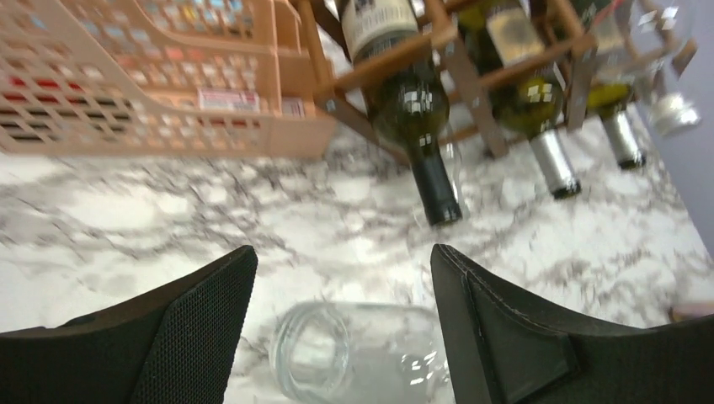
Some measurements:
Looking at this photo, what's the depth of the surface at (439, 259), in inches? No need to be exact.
5 in
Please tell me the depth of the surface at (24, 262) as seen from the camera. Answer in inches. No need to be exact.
13 in
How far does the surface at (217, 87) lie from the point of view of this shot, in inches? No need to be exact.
17 in
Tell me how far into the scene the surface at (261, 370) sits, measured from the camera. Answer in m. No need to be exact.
0.36 m
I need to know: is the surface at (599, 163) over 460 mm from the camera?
yes
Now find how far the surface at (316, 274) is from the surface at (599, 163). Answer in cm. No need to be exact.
55 cm
